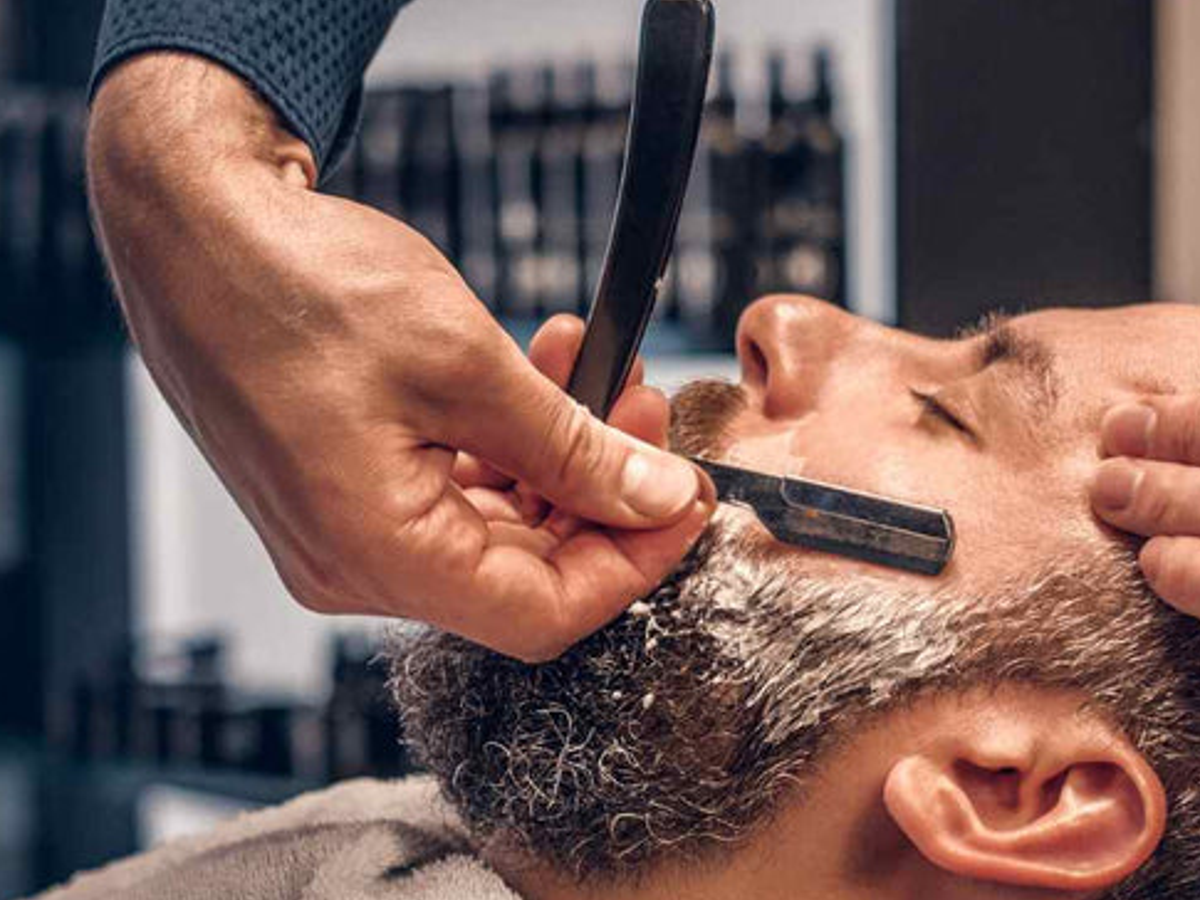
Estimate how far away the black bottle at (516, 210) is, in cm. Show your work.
Opposite edges: (511, 67), (516, 317)
Actual span ≈ 34.4 cm
Span in pixels = √((516 - 511)² + (317 - 67)²) = 250 px
Focal length ≈ 2080 px
Depth = focal length × actual span / span in pixels = 2080 × 34.4 / 250 = 286.2 cm
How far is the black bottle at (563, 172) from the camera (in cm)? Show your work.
Opposite edges: (570, 60), (567, 311)
Actual span ≈ 34.2 cm
Span in pixels = √((570 - 567)² + (311 - 60)²) = 251 px
Depth = focal length × actual span / span in pixels = 2080 × 34.2 / 251 = 283.4 cm
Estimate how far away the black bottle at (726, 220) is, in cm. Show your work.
Opposite edges: (732, 55), (695, 344)
Actual span ≈ 37.1 cm
Span in pixels = √((732 - 695)² + (344 - 55)²) = 291 px
Depth = focal length × actual span / span in pixels = 2080 × 37.1 / 291 = 265.2 cm
